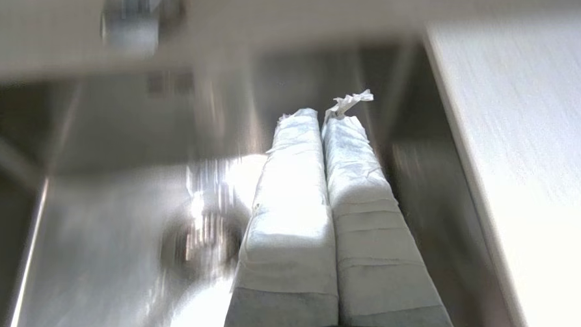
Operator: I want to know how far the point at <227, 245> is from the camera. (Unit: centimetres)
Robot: Approximately 52.3 cm.
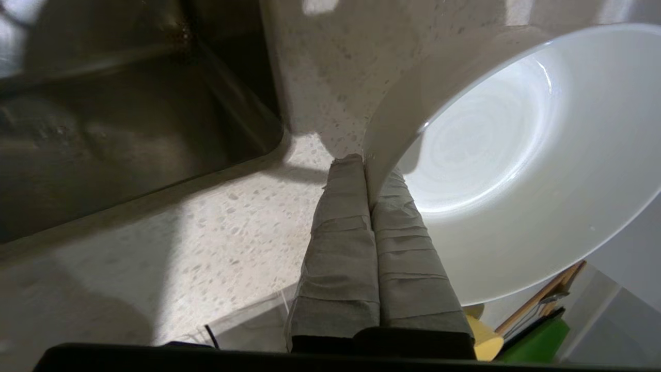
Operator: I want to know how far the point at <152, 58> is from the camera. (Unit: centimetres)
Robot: Approximately 32.5 cm.
